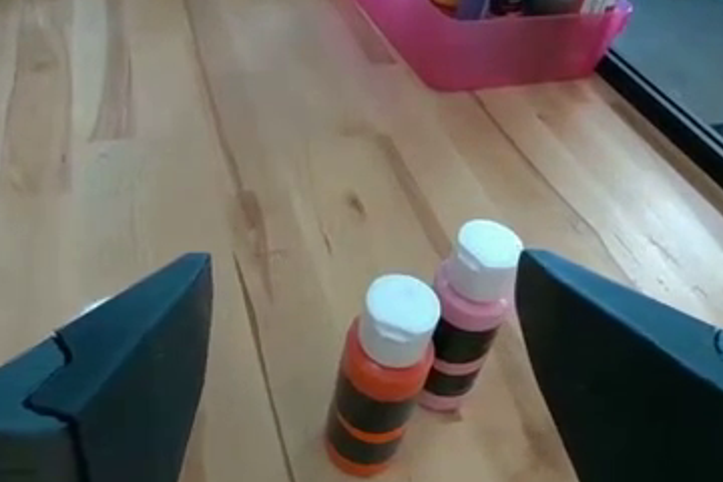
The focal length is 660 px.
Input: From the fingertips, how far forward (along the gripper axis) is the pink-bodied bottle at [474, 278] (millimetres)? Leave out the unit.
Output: 130
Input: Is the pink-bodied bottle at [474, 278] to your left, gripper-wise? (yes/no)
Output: No.
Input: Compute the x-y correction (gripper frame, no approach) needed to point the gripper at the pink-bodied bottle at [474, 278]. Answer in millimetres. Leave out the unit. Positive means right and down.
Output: [51, 72]
